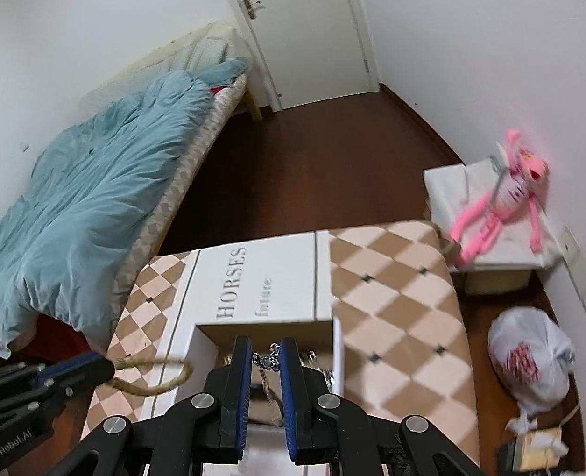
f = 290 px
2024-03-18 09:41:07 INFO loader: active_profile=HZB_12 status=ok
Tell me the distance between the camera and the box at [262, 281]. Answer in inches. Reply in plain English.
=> The distance from the camera to the box at [262, 281] comes out to 17.6in.
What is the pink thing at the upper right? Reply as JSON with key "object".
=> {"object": "stuffed toy"}
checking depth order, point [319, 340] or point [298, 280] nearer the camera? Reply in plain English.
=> Of point [319, 340] and point [298, 280], nearest the camera position is point [319, 340].
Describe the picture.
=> A black gripper reaches over a checkered surface holding a white open box, in a room with a bed, a dark floor and a pink plush toy on a white seat.
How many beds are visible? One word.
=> One
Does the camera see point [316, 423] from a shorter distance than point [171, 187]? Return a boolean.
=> True
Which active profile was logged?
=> HZB_12
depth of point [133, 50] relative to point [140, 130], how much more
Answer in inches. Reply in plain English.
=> From the camera, point [133, 50] is more distant than point [140, 130] by 27.8in.
